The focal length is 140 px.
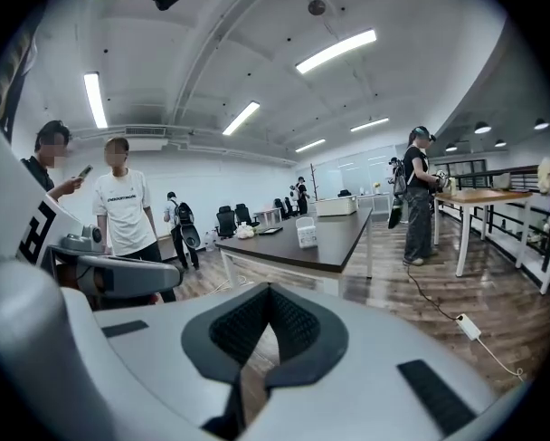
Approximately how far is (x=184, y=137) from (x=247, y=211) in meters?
2.841

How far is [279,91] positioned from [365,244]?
4.002 m

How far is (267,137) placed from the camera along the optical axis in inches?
187.64

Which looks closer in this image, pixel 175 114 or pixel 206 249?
pixel 175 114

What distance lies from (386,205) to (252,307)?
526.5cm

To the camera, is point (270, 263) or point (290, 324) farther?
point (270, 263)

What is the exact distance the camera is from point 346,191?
456.6 centimetres

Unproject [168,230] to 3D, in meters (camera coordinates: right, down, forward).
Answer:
(-2.728, 0.267, 2.980)

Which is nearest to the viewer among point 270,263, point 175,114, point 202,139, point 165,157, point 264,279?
point 270,263

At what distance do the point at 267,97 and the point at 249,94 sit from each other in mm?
503

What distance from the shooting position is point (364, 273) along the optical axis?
1.425 m

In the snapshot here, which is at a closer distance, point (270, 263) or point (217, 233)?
point (270, 263)

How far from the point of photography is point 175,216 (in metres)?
2.216

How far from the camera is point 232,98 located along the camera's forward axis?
2582 millimetres

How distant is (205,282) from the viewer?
185.0cm

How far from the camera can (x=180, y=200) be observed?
126.81 inches

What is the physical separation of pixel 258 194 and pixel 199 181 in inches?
83.48

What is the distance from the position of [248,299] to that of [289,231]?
80.1 centimetres

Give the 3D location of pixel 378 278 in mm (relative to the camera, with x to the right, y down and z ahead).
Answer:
(1142, 643, 1240)

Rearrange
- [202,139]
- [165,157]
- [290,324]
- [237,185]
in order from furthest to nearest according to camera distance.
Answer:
[237,185] > [202,139] > [165,157] > [290,324]

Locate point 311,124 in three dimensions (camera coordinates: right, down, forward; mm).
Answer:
(1368, -3545, 4345)

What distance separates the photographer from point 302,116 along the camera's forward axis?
12.615 ft

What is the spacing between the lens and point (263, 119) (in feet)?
12.449
